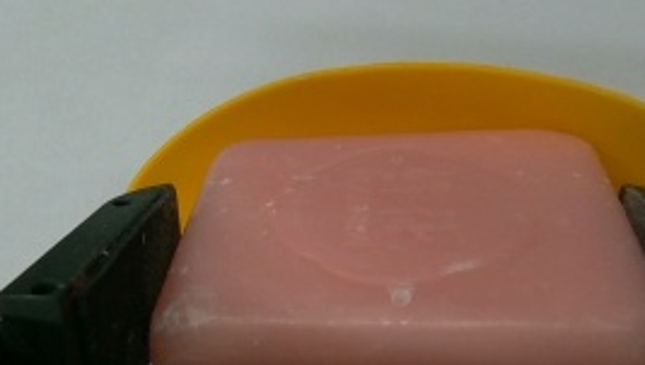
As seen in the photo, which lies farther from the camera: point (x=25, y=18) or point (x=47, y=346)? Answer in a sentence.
In this photo, of point (x=25, y=18) and point (x=47, y=346), the more distant one is point (x=25, y=18).
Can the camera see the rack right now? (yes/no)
No
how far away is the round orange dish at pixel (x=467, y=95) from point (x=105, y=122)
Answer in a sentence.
The 3D distance between point (x=105, y=122) and the round orange dish at pixel (x=467, y=95) comes to 15.3 cm.
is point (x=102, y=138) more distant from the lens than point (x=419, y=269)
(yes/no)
Yes
